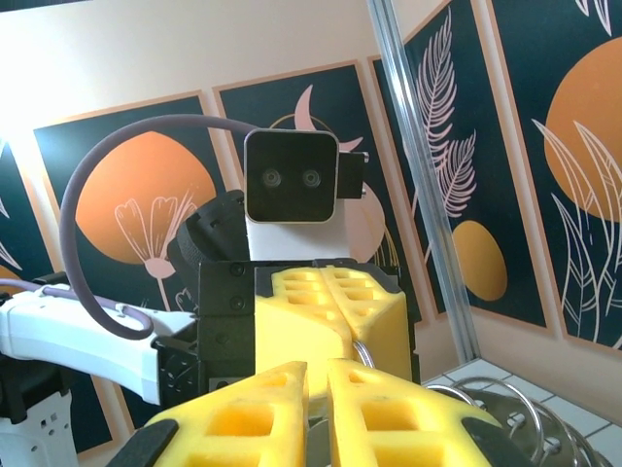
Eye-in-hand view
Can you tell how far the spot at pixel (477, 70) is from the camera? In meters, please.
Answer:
0.663
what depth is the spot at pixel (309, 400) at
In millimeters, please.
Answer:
101
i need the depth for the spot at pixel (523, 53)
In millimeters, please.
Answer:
571
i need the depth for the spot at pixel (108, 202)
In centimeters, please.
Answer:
73.0
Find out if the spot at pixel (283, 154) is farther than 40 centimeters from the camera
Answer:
No.
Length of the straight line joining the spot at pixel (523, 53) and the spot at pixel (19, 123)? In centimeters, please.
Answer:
85.7
